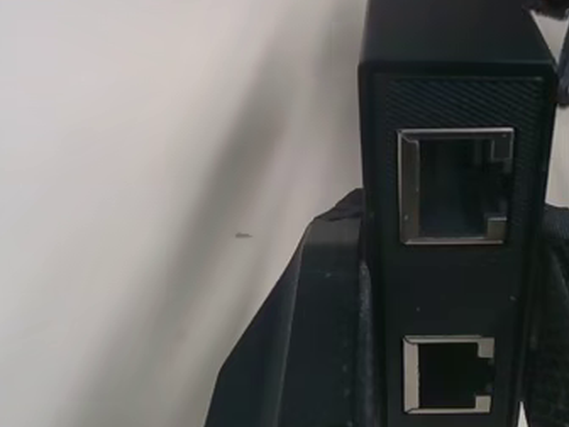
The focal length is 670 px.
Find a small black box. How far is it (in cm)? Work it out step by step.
Position in the image: (456, 65)
Endpoints: (366, 195), (542, 195)
Span in the image = 542 - 366 = 176 px
Physical span ≈ 2.0 cm
Depth = focal length * physical span / span in the image = 670 * 2.0 / 176 = 7.6 cm
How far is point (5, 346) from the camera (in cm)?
17.9
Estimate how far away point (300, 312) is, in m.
0.067
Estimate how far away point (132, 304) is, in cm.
20.1
